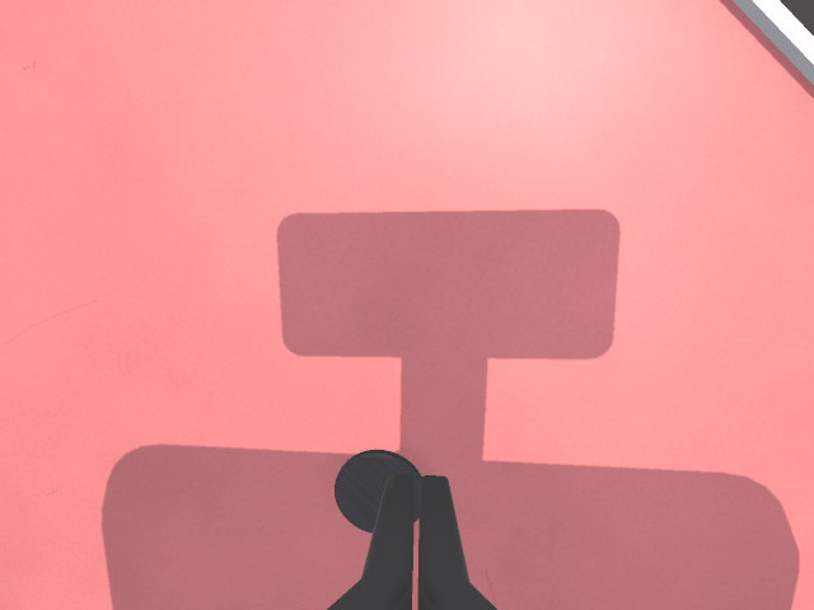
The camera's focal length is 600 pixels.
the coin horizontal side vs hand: left
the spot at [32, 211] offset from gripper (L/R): left 81 millimeters
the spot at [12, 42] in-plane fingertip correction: left 80 millimeters, up 87 millimeters
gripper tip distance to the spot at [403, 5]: 93 millimeters
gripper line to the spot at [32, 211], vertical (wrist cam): up 54 millimeters
